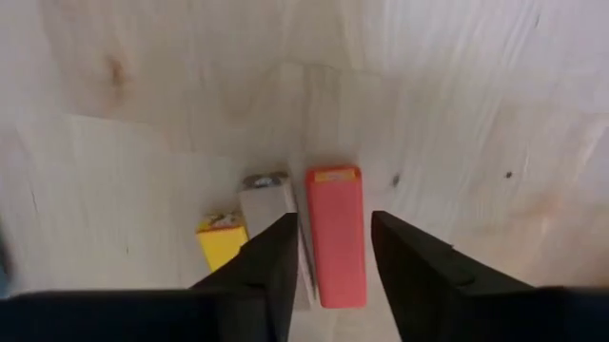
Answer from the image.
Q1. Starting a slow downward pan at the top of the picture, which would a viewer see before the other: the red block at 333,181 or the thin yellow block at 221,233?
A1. the red block

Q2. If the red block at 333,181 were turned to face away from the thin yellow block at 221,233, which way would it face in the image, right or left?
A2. right

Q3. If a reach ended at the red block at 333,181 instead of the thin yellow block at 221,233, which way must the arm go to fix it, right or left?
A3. left

